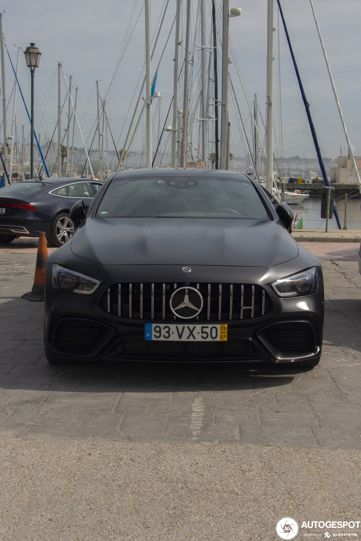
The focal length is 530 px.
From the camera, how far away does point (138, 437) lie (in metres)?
2.85

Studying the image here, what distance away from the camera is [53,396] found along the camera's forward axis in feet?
11.3

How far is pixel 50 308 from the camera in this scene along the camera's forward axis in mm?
3592

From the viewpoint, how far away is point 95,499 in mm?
2273

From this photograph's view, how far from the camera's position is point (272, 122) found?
1596 centimetres

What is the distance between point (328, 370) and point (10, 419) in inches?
91.1

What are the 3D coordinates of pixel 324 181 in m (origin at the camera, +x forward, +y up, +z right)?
(22.06, 3.70, 5.99)

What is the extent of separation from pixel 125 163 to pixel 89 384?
2543cm

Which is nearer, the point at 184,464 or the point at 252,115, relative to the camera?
the point at 184,464

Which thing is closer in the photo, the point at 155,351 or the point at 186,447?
the point at 186,447

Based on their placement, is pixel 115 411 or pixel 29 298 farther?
pixel 29 298

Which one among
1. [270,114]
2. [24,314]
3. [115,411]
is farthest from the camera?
[270,114]

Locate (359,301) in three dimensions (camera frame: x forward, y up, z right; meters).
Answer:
(6.66, -0.38, 2.25)

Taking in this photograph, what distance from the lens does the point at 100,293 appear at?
11.3 ft

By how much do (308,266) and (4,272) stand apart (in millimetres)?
6087

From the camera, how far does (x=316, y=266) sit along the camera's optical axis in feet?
12.4

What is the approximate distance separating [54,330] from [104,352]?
401 millimetres

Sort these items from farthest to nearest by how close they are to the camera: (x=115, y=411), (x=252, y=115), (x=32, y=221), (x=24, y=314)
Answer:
(x=252, y=115) → (x=32, y=221) → (x=24, y=314) → (x=115, y=411)

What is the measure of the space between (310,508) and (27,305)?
15.0ft

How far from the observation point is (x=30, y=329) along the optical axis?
5133 mm

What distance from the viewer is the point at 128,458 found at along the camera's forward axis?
262 cm

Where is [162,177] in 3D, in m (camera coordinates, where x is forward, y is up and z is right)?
(5.14, 0.89, -0.17)

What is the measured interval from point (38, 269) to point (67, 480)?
174 inches
